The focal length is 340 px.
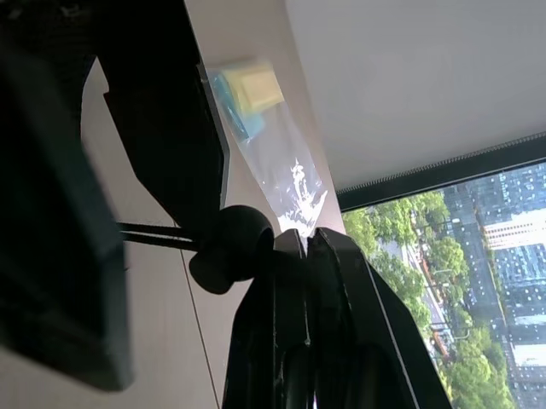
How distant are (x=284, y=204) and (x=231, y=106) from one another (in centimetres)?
13.4

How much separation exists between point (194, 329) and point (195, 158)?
186mm

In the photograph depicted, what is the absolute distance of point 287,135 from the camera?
0.464 m

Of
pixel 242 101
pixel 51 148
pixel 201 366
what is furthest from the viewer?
pixel 242 101

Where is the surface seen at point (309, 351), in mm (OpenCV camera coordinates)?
(7, 26, 59)

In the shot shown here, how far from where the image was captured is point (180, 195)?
0.341 ft

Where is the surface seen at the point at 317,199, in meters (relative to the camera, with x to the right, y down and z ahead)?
(0.074, -0.008, 0.518)

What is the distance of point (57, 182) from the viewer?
0.200 feet

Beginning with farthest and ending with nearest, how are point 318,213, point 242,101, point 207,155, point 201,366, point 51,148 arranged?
point 318,213, point 242,101, point 201,366, point 207,155, point 51,148

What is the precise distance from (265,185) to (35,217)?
32.8 cm

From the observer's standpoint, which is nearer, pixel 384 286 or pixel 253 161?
pixel 384 286

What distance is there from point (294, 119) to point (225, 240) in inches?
17.66

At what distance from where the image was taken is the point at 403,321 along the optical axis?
0.203 feet

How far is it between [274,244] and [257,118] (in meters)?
0.317

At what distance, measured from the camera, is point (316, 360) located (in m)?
0.061

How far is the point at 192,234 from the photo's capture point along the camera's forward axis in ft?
0.327

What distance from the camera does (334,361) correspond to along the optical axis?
60 millimetres

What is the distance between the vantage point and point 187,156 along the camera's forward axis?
0.333 ft

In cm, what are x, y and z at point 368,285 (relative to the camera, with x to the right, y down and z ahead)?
(2.0, 1.6, 6.7)

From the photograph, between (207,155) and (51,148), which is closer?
(51,148)

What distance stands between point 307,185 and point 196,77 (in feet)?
1.332

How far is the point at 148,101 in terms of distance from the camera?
9.7 centimetres

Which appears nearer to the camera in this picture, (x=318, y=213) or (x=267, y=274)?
(x=267, y=274)
